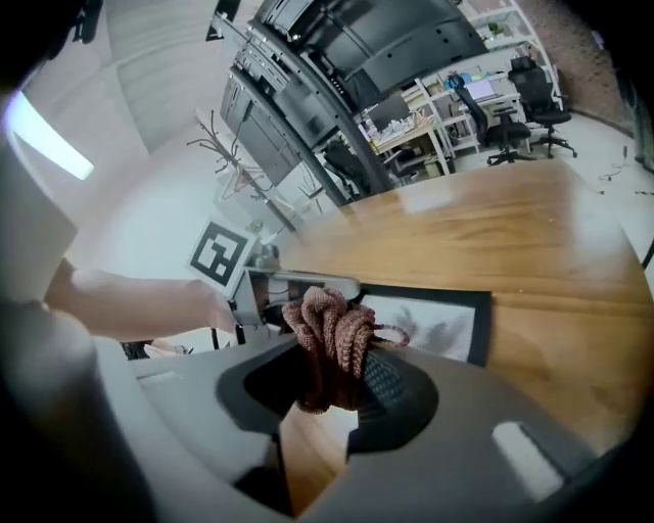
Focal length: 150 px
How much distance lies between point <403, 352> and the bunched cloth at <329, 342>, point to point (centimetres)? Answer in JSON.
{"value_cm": 4.3}
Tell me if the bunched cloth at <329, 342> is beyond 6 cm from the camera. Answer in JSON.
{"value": true}
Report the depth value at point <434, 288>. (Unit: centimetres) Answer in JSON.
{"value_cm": 14.9}
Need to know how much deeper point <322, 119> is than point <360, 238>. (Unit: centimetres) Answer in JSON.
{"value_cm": 10.8}
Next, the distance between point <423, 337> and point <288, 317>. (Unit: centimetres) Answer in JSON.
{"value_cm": 11.5}
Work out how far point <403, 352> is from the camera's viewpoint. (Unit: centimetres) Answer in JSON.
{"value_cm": 6.7}
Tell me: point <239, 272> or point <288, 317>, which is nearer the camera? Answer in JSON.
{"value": "point <288, 317>"}
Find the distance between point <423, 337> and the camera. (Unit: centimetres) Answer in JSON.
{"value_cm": 11.4}
